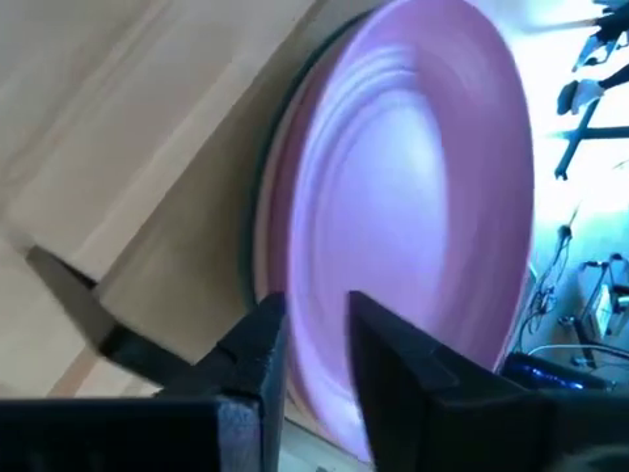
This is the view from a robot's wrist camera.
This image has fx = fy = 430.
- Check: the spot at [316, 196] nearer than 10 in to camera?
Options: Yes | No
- Yes
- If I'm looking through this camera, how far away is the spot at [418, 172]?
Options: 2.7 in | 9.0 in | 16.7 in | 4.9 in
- 9.0 in
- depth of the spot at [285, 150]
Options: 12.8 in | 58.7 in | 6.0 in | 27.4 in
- 6.0 in
